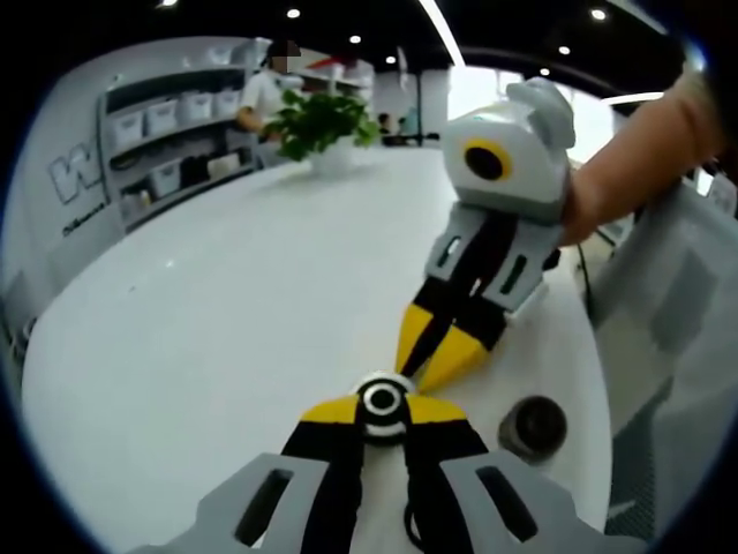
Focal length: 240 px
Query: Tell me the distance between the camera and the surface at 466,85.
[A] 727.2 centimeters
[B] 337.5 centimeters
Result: B
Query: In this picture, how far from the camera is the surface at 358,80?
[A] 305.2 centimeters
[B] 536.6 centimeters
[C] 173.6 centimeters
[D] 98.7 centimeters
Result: A
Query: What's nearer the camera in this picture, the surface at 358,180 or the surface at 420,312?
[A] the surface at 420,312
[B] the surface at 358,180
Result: A
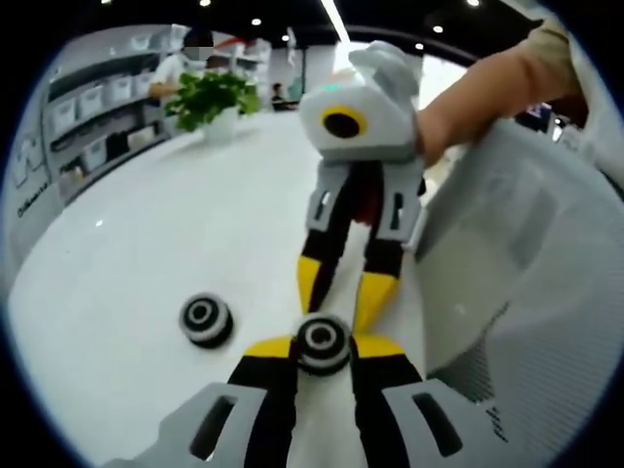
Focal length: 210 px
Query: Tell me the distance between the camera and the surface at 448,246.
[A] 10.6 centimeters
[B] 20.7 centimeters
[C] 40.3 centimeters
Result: B
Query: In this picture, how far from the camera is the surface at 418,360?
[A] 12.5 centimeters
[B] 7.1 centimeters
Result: A
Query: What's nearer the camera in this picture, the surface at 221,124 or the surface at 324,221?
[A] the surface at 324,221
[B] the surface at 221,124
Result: A
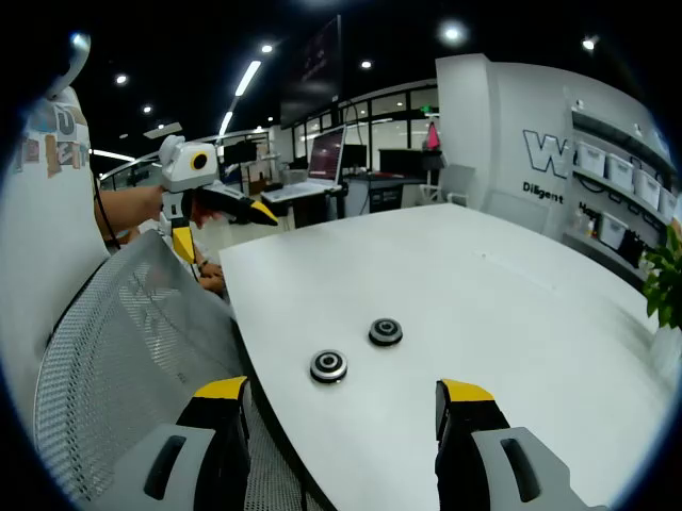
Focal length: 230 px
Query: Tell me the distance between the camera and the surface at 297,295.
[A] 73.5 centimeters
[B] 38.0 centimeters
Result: B
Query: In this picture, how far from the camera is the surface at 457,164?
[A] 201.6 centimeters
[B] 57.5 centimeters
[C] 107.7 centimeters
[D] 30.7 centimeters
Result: A
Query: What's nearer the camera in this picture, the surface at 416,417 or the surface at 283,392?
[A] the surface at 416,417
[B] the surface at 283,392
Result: A
